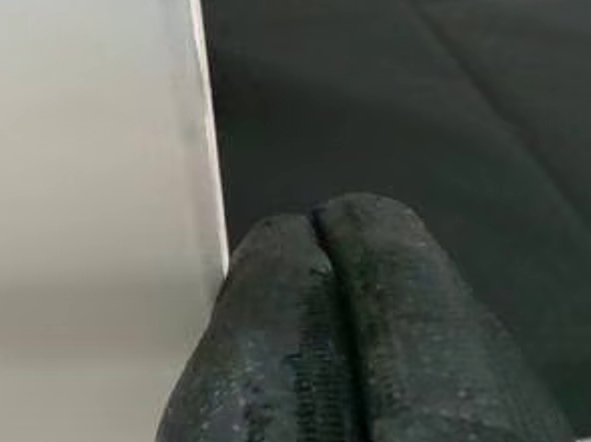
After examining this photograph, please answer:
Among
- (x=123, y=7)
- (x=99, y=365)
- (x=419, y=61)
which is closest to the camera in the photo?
(x=123, y=7)

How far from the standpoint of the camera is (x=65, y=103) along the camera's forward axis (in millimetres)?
72

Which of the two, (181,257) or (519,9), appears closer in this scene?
(181,257)

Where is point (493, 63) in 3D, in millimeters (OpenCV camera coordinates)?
(82, -66, 333)

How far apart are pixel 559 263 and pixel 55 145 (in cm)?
20.0

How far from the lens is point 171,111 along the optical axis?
0.073 m

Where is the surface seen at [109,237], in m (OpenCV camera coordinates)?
(-0.018, 0.002, 0.080)

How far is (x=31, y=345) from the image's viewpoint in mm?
90

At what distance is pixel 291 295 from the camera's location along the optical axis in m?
0.074

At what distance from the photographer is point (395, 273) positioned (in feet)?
0.243

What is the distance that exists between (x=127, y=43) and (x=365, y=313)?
3.1 cm

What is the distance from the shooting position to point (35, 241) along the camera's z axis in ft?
0.264

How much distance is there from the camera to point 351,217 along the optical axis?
8.5 cm

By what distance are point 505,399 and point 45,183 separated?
0.148 feet

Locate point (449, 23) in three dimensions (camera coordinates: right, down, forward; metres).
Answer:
(0.070, -0.090, 0.362)

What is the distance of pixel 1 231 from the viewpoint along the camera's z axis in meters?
0.079

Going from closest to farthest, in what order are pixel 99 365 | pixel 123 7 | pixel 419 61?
pixel 123 7 < pixel 99 365 < pixel 419 61

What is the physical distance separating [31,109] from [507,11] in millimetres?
331

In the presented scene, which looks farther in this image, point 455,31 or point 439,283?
point 455,31

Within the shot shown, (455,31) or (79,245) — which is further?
(455,31)

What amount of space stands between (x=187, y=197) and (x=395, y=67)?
273 mm

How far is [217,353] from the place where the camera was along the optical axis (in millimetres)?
70

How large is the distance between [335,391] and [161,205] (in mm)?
26
